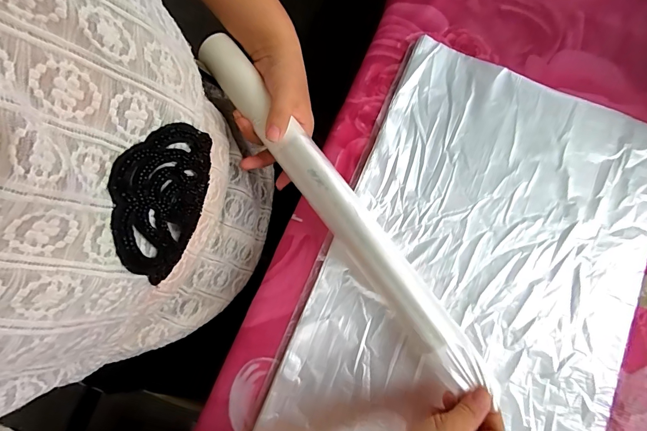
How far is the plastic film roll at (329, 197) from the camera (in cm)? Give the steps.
Edge pixels: (213, 34), (496, 407)
Real size: about 43.7 cm
Size in the image = sqrt((496 - 213)^2 + (407 - 34)^2) = 468 px
Focal length: about 360 px
Depth = focal length * real size / size in the image = 360 * 43.7 / 468 = 33.6 cm
